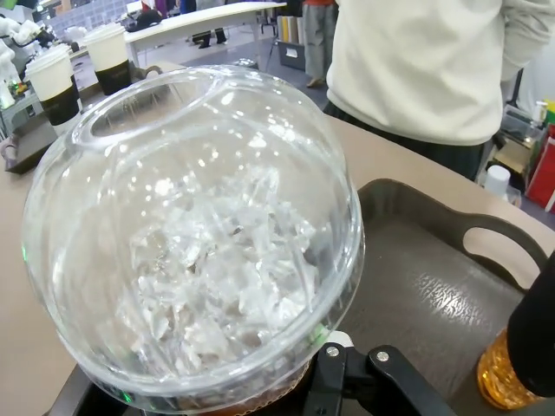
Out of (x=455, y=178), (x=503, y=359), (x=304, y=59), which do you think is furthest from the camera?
(x=304, y=59)

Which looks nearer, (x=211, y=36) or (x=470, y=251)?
(x=470, y=251)

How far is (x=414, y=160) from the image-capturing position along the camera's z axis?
1.171 feet

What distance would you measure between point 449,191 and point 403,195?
3.04 inches

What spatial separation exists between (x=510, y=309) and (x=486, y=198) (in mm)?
146

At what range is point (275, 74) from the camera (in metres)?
2.975

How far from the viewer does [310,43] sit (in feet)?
8.243

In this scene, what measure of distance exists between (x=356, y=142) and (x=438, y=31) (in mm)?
225

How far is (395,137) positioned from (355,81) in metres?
0.120

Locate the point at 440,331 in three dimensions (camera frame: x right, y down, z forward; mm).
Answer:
(120, 84, 200)

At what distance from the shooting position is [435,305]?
216 millimetres

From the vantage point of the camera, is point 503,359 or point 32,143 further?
point 32,143

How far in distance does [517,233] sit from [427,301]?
0.102 m

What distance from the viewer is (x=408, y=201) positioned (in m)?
0.279

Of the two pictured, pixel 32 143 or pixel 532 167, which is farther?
pixel 532 167

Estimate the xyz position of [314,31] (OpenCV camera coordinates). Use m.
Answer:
(0.324, -1.628, 2.422)

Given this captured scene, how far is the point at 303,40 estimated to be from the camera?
105.40 inches

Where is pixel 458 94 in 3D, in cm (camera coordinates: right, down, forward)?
(28.7, -19.5, 41.6)

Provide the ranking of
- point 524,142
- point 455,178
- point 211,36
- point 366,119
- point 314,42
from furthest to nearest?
point 211,36
point 314,42
point 524,142
point 366,119
point 455,178

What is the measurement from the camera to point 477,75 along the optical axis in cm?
39.8

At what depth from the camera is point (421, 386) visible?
79mm

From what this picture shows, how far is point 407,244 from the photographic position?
261mm

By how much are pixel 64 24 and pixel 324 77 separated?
473.6 centimetres
